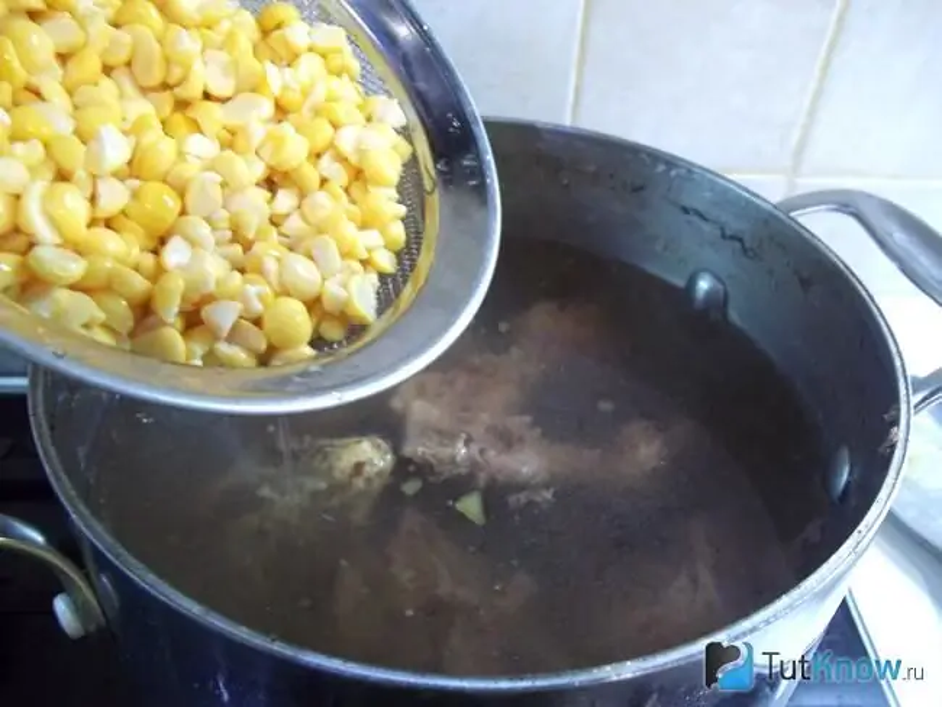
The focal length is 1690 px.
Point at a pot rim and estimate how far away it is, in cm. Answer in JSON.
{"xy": [520, 684], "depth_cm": 44.6}
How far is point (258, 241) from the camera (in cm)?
54.5
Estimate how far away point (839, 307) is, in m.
0.633
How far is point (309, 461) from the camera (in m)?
0.640
